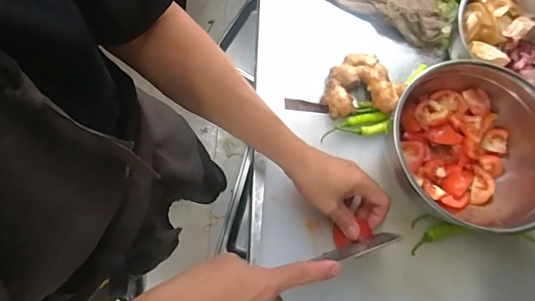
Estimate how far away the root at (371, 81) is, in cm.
62.8
